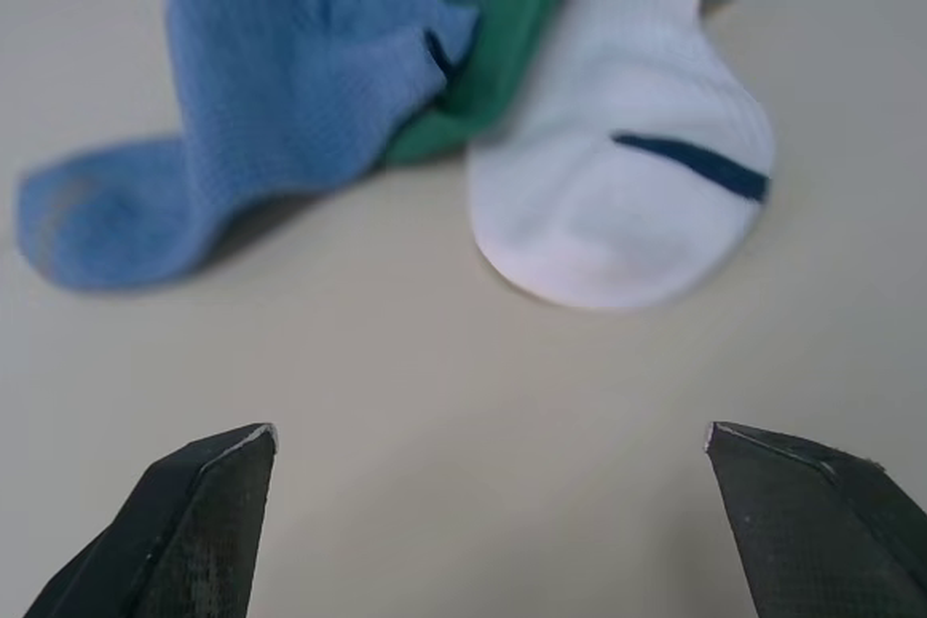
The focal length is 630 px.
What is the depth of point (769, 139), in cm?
17.1
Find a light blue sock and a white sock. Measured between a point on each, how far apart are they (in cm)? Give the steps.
Light blue sock: at (297, 88), depth ≈ 20.8 cm
White sock: at (619, 182), depth ≈ 16.7 cm
Gap in the image plane ≈ 10.5 cm
Depth gap = 20.8 - 16.7 = 4.1 cm
Total distance = sqrt(gap in the image plane^2 + depth gap^2) = sqrt(10.5^2 + 4.1^2) = 11.3 cm
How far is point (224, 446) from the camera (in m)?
0.084
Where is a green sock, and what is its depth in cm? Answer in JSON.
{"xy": [477, 96], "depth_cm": 19.5}
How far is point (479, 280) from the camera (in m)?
0.174
